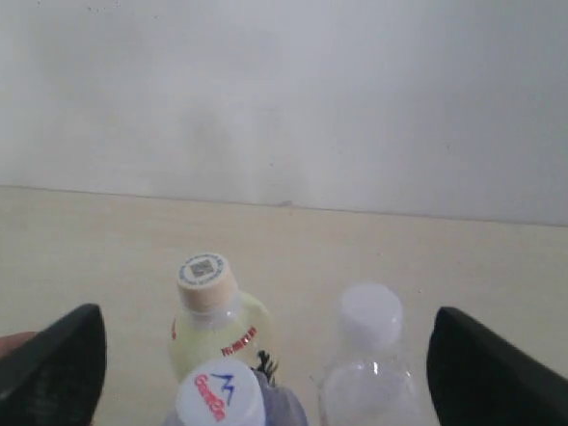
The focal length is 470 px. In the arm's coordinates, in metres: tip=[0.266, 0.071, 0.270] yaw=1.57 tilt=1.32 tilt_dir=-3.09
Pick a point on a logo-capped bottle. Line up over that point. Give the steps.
Logo-capped bottle: pixel (218, 404)
Spot straight below the gripper: below the image
Gap right in the image: about -0.029 m
Gap up in the image: about 0.021 m
Image right, in the arm's axes = (cos(yaw), sin(yaw)) = (cos(1.57), sin(1.57)) = (0.001, 1.000)
Image up, in the arm's axes = (-sin(yaw), cos(yaw)) = (-1.000, 0.001)
Move = gap right * image right + gap up * image up = -0.029 * (0.001, 1.000) + 0.021 * (-1.000, 0.001) = (-0.021, -0.029) m
Goal = tip + move = (0.266, 0.071) + (-0.021, -0.029) = (0.245, 0.042) m
Distance to move = sqrt((-0.021)^2 + (-0.029)^2) = 0.036 m
Lined up already (within 0.02 m)? 0.036 >= 0.02, so no
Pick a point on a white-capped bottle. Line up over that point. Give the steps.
White-capped bottle: pixel (369, 318)
Spot straight below the gripper: below the image
Gap right in the image: about 0.034 m
Gap up in the image: about 0.079 m
Image right, in the arm's axes = (cos(yaw), sin(yaw)) = (cos(1.57), sin(1.57)) = (0.001, 1.000)
Image up, in the arm's axes = (-sin(yaw), cos(yaw)) = (-1.000, 0.001)
Move = gap right * image right + gap up * image up = 0.034 * (0.001, 1.000) + 0.079 * (-1.000, 0.001) = (-0.079, 0.034) m
Goal = tip + move = (0.266, 0.071) + (-0.079, 0.034) = (0.187, 0.105) m
Distance to move = sqrt((-0.079)^2 + 0.034^2) = 0.086 m
Lined up already (within 0.02 m)? 0.086 >= 0.02, so no
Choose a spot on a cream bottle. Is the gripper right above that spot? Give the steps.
Cream bottle: pixel (222, 338)
Spot straight below the gripper: below the image
Gap right in the image: about -0.044 m
Gap up in the image: about 0.092 m
Image right, in the arm's axes = (cos(yaw), sin(yaw)) = (cos(1.57), sin(1.57)) = (0.001, 1.000)
Image up, in the arm's axes = (-sin(yaw), cos(yaw)) = (-1.000, 0.001)
Move = gap right * image right + gap up * image up = -0.044 * (0.001, 1.000) + 0.092 * (-1.000, 0.001) = (-0.092, -0.044) m
Goal = tip + move = (0.266, 0.071) + (-0.092, -0.044) = (0.174, 0.027) m
Distance to move = sqrt((-0.092)^2 + (-0.044)^2) = 0.102 m
Lined up (within 0.02 m)? 0.102 >= 0.02, so no
